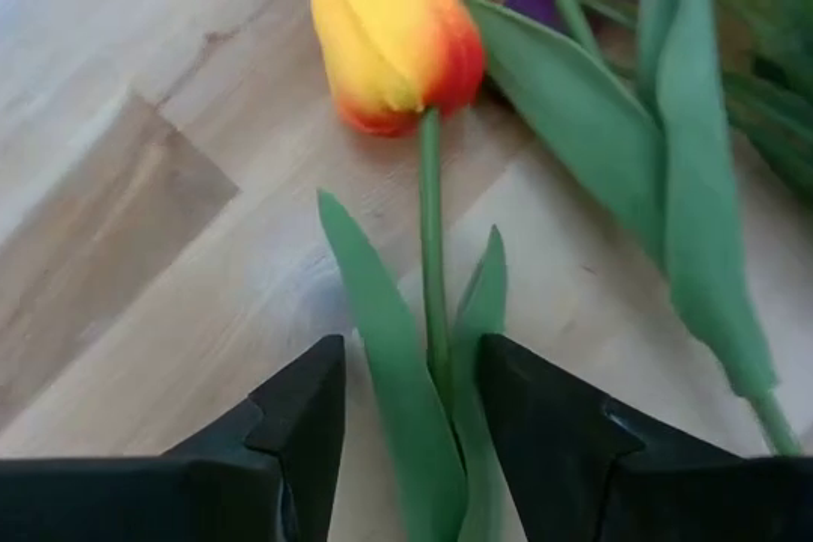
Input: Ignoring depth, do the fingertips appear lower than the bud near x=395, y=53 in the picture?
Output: Yes.
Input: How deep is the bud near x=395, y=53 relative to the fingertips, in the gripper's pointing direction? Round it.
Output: Approx. 0.01 m.
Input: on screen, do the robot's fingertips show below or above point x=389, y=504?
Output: Above.
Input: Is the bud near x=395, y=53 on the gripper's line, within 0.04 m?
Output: No.
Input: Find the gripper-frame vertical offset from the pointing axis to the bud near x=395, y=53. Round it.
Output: Up: 0.06 m.
